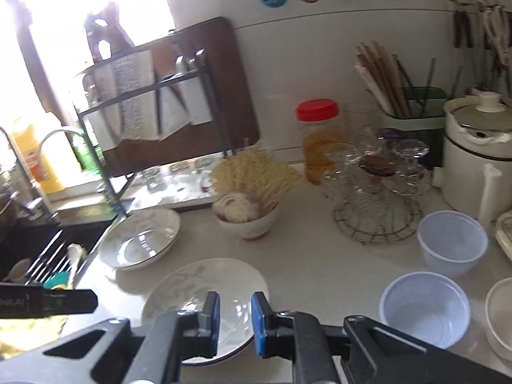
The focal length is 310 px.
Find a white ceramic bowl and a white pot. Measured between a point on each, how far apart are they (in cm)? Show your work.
White ceramic bowl: at (140, 240), depth ≈ 66.2 cm
White pot: at (469, 149), depth ≈ 39.0 cm
Difference in the image plane ≈ 60.9 cm
Depth difference = 66.2 - 39.0 = 27.2 cm
Straight-line distance = √(difference in the image plane² + depth difference²) = √(60.9² + 27.2²) = 66.7 cm
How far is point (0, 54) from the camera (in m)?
0.813
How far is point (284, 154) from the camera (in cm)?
74.2
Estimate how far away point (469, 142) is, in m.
0.382
